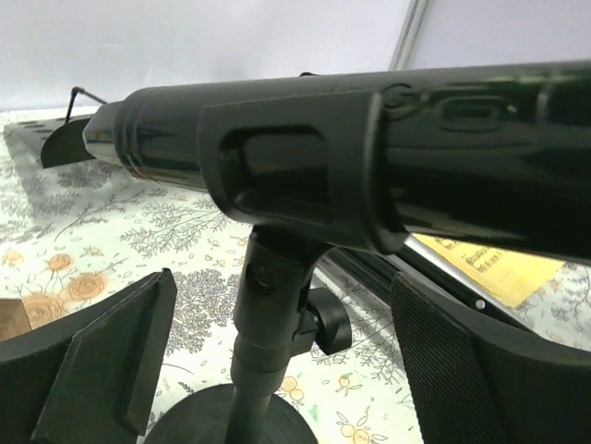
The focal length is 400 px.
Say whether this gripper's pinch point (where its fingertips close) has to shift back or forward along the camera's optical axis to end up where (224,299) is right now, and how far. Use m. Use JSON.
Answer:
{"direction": "forward", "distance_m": 0.189}

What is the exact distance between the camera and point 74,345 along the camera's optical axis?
0.08 m

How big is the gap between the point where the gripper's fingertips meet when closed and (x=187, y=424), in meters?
0.14

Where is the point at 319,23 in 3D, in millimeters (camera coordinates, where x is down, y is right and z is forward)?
(-363, 45, 729)

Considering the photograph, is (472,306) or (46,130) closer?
(472,306)

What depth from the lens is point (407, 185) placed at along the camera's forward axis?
7.3cm

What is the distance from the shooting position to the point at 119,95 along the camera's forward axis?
1.962ft

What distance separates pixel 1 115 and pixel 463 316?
2.030ft

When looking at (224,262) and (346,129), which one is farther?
(224,262)

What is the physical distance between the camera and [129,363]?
106mm

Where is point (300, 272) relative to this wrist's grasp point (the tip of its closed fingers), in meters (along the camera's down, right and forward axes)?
(-0.006, 0.007, -0.036)

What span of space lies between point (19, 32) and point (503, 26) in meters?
0.77

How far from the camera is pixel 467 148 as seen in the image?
0.07 meters

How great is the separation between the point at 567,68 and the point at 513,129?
0.01 metres

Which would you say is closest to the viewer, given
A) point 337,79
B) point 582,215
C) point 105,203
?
point 582,215

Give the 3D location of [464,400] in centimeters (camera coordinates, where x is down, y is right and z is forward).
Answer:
(3.9, 3.7, 8.7)

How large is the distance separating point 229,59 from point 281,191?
2.128 ft

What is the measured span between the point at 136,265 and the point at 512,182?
33.8 cm

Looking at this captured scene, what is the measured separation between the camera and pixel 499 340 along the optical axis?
8.1 cm

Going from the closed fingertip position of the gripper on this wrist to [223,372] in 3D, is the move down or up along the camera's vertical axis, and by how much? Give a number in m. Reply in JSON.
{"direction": "down", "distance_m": 0.088}

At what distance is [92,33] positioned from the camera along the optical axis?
1.733 feet

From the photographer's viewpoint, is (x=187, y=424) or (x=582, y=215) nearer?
(x=582, y=215)

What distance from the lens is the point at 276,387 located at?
152 mm

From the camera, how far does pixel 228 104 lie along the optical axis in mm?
92

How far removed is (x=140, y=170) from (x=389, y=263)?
25.1cm

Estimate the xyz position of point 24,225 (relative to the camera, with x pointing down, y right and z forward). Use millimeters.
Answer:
(3, -253, 361)

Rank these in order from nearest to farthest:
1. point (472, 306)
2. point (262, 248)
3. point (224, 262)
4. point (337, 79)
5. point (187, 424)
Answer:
point (337, 79)
point (262, 248)
point (187, 424)
point (472, 306)
point (224, 262)
